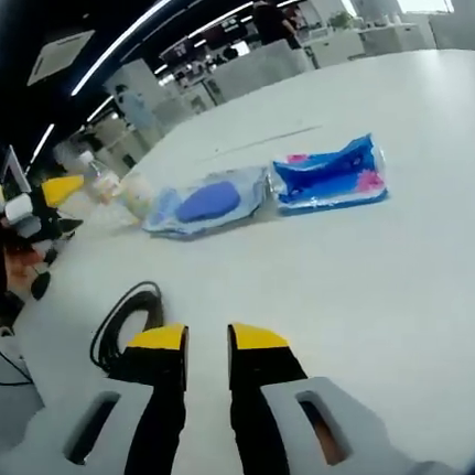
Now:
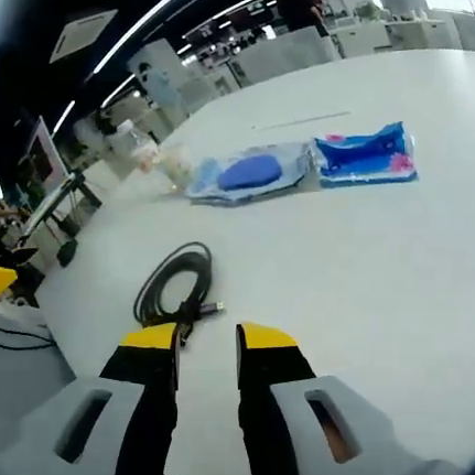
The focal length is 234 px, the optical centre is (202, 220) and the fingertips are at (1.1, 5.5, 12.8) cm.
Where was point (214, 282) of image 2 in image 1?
[165, 320]
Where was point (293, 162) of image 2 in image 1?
[251, 189]
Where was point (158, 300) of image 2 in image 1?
[115, 340]
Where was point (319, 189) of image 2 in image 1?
[277, 217]
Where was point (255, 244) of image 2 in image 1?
[206, 282]
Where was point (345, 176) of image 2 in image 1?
[306, 202]
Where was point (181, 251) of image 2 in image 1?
[135, 291]
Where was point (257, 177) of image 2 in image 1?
[214, 208]
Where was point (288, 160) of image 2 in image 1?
[246, 187]
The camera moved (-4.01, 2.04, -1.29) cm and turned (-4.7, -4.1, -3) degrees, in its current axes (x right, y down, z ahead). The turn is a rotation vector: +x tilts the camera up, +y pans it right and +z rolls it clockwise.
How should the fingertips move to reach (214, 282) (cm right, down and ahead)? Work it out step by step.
Match in image 1: (165, 320)
Lens distortion: too large to triangulate
Depth ≈ 24.6 cm
Right of the camera = (x − centre x) × depth ÷ focal length = (214 − 202) × 24.6 ÷ 234 = 1.3 cm
Down from the camera = (y − centre y) × depth ÷ focal length = (282 − 220) × 24.6 ÷ 234 = 6.5 cm
Offset = (right, down, depth) − fingertips = (1.3, 6.5, 24.6) − (1.1, 5.5, 12.8) = (0.2, 1.0, 11.8) cm
Between the fingers? no
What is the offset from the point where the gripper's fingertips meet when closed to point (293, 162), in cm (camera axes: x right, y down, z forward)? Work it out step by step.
Match in image 1: (251, 189)
Lens distortion: too large to triangulate
Depth ≈ 30.2 cm
Right of the camera ≈ 12.8 cm
Down from the camera ≈ -8.2 cm
Offset = (right, down, depth) − fingertips = (12.8, -8.2, 30.2) − (1.1, 5.5, 12.8) = (11.7, -13.7, 17.4) cm
Between the fingers? no
